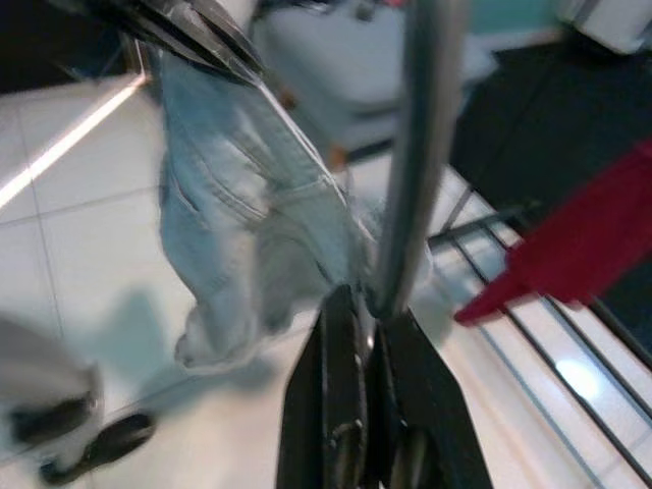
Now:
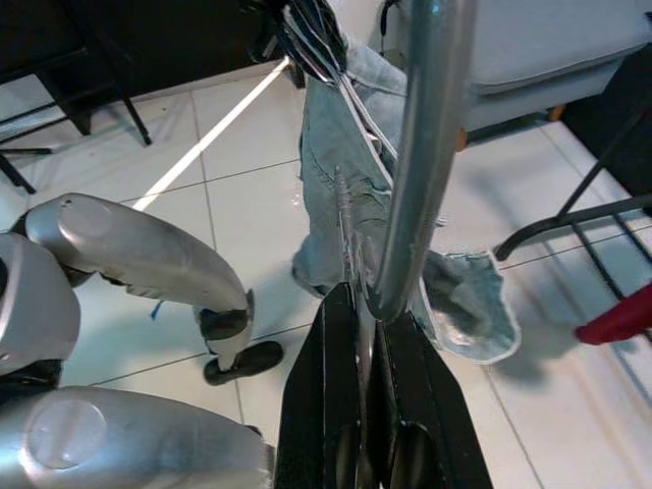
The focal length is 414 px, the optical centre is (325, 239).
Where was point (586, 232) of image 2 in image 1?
[465, 246]
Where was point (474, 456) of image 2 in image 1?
on the gripper
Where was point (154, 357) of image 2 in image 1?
out of view
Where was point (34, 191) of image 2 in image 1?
out of view
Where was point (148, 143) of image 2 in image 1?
out of view
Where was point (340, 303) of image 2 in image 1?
on the gripper
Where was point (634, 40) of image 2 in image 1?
[483, 68]
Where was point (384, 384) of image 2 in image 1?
on the gripper
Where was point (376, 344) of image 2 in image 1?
on the gripper
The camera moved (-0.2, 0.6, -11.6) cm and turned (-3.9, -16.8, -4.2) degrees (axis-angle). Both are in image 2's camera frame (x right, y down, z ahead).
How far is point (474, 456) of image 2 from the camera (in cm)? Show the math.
Same point in image 1: it moves with the camera, so can't triangulate
Estimated depth ≈ 6.3 cm
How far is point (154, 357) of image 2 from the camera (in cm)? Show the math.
Same point in image 1: out of view, so can't triangulate
Estimated depth ≈ 96.7 cm
